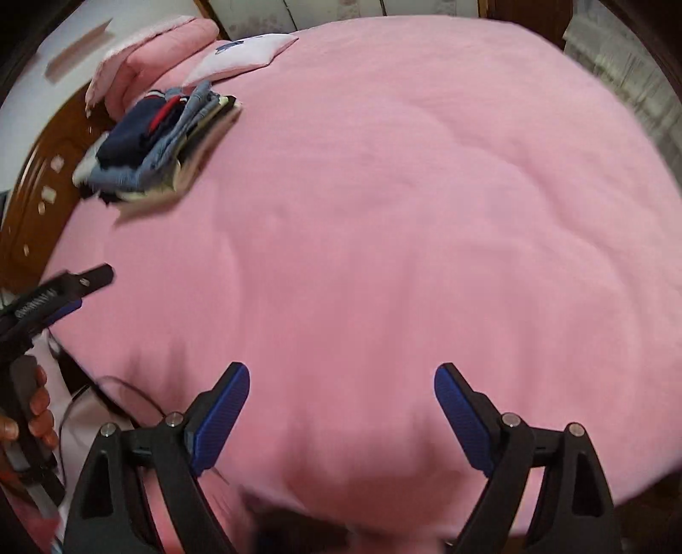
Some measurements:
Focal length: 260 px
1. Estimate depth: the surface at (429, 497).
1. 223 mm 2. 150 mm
2
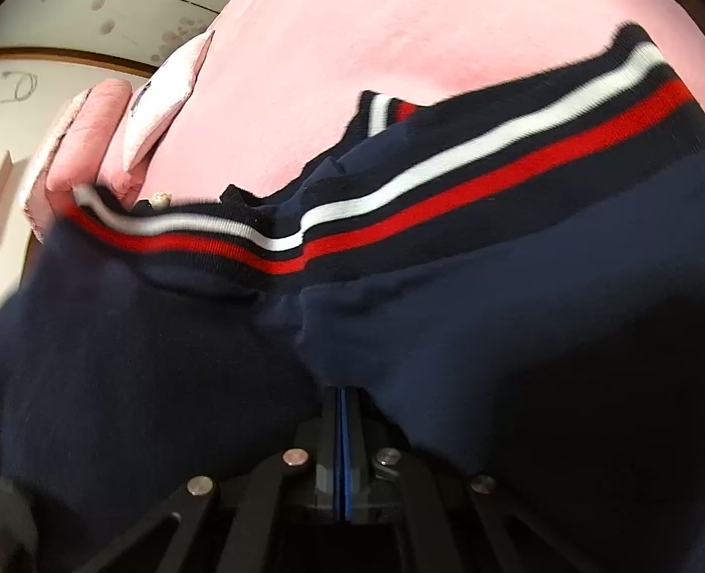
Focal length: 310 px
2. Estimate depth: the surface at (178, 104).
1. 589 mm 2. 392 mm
1
